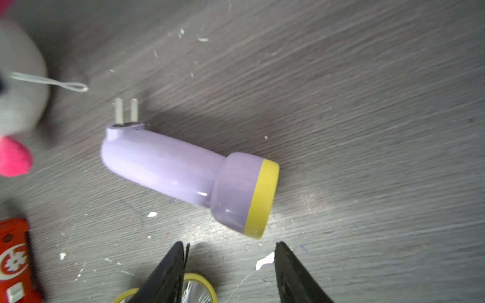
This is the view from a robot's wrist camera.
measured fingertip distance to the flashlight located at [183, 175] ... 5.0 cm
